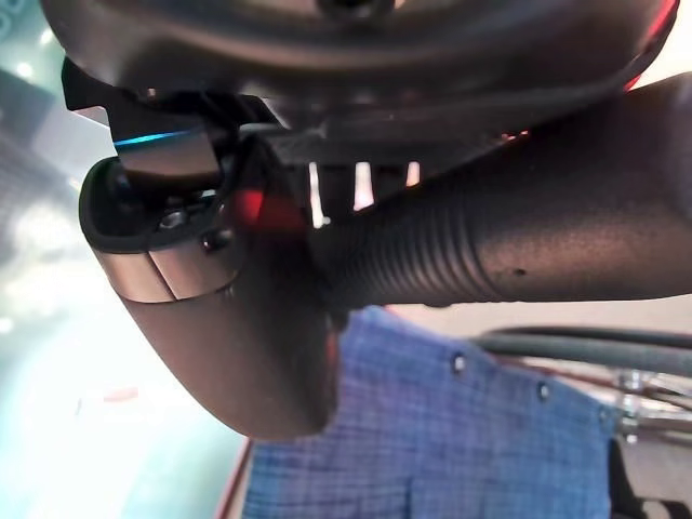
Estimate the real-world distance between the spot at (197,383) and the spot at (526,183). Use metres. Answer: Around 0.078 metres.
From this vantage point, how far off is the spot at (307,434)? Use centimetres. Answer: It's about 8.8 centimetres away.
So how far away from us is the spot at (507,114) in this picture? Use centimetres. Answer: Roughly 5.4 centimetres from the viewpoint.
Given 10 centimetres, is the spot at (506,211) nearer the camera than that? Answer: yes
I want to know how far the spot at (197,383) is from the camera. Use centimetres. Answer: The camera is 7.4 centimetres from the spot at (197,383).
